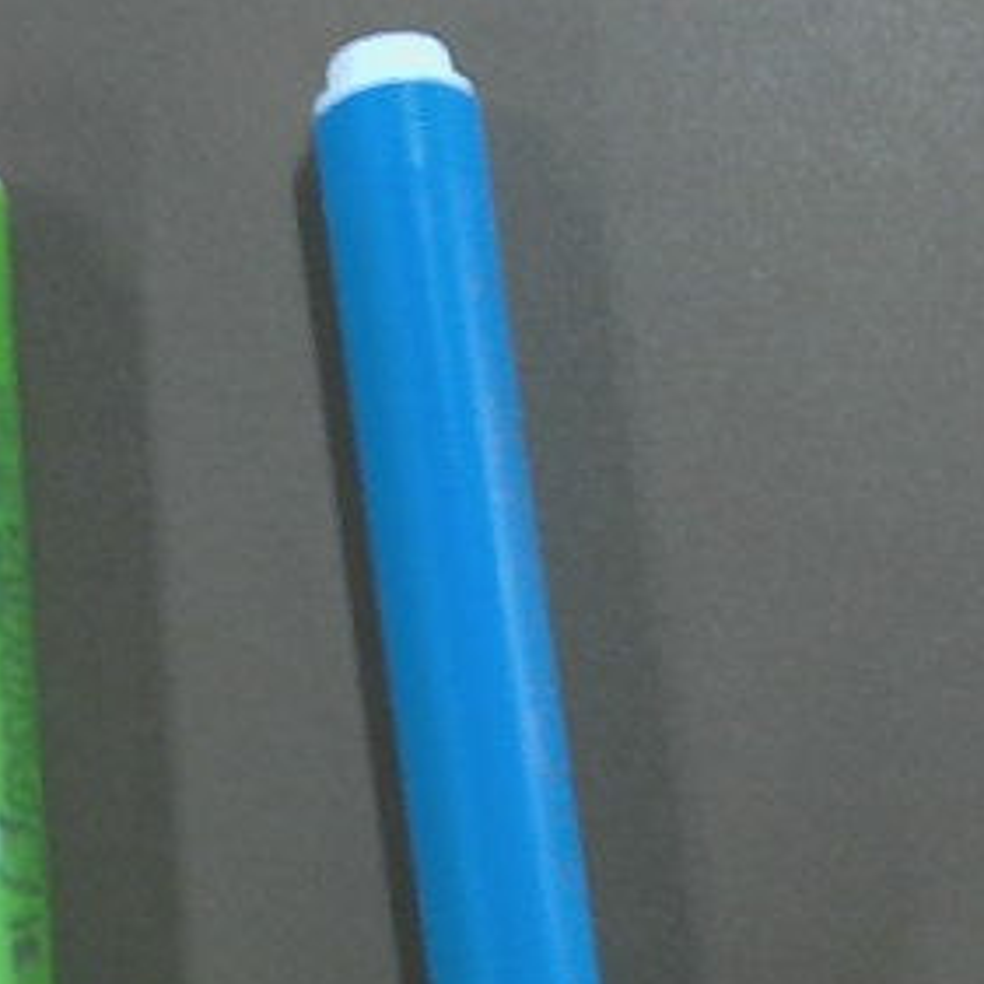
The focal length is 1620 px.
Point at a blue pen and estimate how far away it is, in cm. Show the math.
Pixel: (393, 117)
Edges: (396, 729), (559, 707)
Size in the image = √((559 - 396)² + (729 - 707)²) = 164 px
Actual size ≈ 1.4 cm
Distance from the camera = focal length · actual size / size in the image = 1620 · 1.4 / 164 = 13.8 cm
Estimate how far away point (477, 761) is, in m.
0.139
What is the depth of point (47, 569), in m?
0.159
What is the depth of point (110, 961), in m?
0.156
